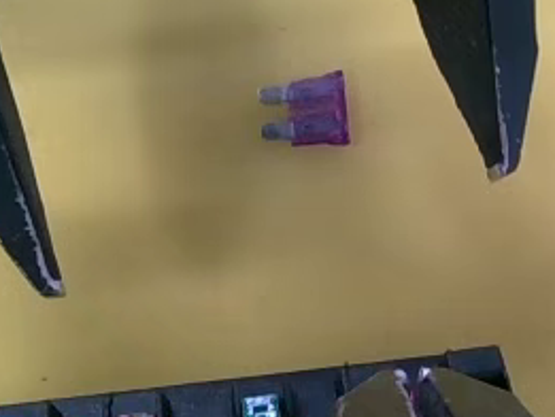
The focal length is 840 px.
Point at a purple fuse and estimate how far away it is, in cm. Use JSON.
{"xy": [311, 109], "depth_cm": 17.8}
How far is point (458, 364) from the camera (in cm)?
12.8
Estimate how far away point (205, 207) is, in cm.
17.3
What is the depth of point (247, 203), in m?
0.175
